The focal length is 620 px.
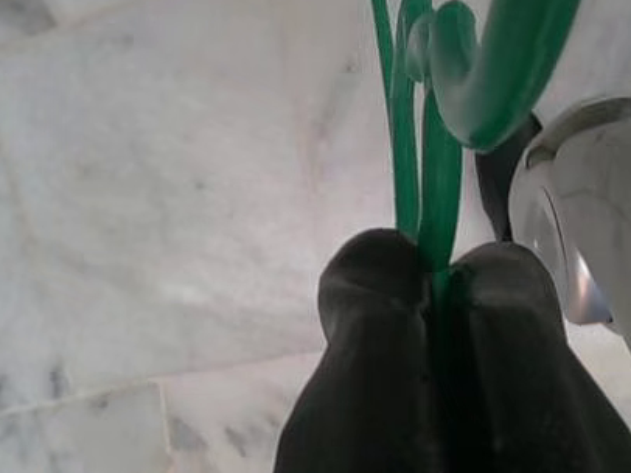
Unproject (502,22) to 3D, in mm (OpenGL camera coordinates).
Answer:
(22, 25, -71)

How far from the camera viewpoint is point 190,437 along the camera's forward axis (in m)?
0.731

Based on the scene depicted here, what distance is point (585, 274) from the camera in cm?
24.5

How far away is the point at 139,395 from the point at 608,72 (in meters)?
0.599

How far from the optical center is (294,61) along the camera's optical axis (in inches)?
23.95

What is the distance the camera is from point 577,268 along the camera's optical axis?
25.8 cm

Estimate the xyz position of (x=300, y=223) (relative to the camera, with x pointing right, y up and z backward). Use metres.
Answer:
(-0.014, 0.013, -0.645)

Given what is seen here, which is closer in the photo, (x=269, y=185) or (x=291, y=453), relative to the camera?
(x=291, y=453)

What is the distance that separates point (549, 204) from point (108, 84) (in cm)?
51.3

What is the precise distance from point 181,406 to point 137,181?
255mm

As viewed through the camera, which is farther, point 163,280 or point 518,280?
point 163,280

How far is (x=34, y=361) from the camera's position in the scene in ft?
2.455

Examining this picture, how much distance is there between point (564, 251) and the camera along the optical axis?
259 mm

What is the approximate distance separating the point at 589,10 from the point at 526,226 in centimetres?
31.6

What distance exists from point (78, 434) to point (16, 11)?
465 millimetres

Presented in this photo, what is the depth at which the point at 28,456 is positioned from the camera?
780 mm

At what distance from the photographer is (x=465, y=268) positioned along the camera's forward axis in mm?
87

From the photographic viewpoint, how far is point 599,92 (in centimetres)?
56.3

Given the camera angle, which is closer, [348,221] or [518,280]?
[518,280]

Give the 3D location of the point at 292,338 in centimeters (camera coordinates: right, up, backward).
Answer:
(-2.3, -10.9, -67.5)

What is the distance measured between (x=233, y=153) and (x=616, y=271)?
1.655 ft
